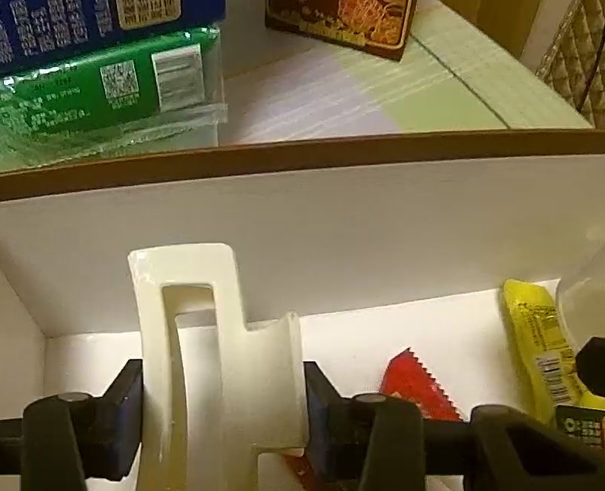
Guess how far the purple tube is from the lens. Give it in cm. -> Purple tube not visible
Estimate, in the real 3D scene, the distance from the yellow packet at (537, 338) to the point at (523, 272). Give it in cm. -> 3.5
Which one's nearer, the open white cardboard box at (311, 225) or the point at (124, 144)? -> open white cardboard box at (311, 225)
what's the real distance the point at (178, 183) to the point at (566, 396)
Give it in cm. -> 21.5
